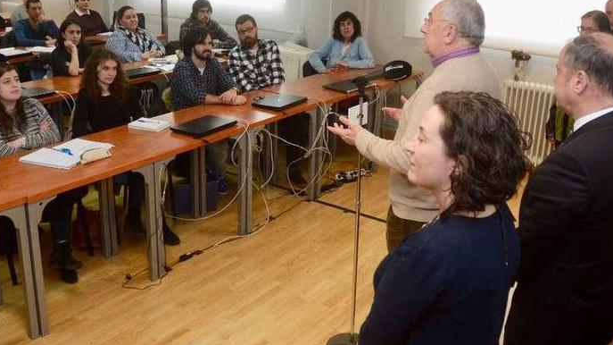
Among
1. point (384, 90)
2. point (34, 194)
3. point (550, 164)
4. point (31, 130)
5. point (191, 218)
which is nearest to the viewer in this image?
point (550, 164)

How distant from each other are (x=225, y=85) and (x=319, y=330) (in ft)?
7.14

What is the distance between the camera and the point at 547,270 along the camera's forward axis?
5.99 feet

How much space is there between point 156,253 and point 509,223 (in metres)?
2.67

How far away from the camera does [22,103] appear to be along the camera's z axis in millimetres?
3728

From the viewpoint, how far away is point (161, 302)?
11.5 feet

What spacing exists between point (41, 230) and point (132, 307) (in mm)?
1181

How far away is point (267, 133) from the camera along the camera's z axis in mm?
4987

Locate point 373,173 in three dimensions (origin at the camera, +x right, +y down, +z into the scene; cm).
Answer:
(59, 1, 565)

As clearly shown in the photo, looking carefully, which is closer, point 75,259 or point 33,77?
point 75,259

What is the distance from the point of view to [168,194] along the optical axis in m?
4.75

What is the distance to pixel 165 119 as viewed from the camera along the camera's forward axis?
4163 millimetres

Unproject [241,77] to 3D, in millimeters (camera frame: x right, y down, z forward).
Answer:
(-535, -780, 5216)

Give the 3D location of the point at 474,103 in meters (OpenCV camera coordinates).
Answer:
(0.36, -0.15, 1.36)

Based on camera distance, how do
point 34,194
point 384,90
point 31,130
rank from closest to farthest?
point 34,194 → point 31,130 → point 384,90

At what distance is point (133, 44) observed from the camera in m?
6.41

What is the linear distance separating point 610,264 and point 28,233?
2430 mm

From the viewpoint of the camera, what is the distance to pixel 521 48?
19.0 feet

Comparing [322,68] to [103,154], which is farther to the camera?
[322,68]

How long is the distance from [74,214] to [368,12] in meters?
3.72

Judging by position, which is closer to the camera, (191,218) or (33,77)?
(191,218)

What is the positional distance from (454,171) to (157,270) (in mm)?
2732

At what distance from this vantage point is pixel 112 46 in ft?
20.4
